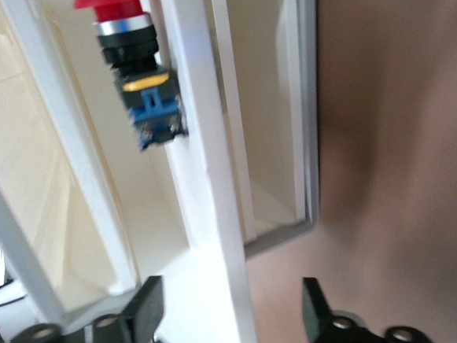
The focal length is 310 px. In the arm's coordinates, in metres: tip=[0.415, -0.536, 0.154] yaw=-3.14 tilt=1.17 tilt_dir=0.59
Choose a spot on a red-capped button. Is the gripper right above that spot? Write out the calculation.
Red-capped button: at (111, 5)
Spot straight below the gripper: (430, 206)
Gap right in the image ≈ -0.109 m
Gap up in the image ≈ 0.131 m
Image right, in the arm's axes = (cos(yaw), sin(yaw)) = (cos(-3.14), sin(-3.14)) = (-1.000, -0.002)
Image up, in the arm's axes = (-sin(yaw), cos(yaw)) = (0.002, -1.000)
Move = gap right · image right + gap up · image up = -0.109 · (-1.000, -0.002) + 0.131 · (0.002, -1.000) = (0.109, -0.131) m
Target = tip + move = (0.415, -0.536) + (0.109, -0.131) = (0.524, -0.667) m
Length of the move = √(0.109² + (-0.131)²) = 0.170 m
Lined up (within 0.02 m)? 0.170 ≥ 0.02, so no
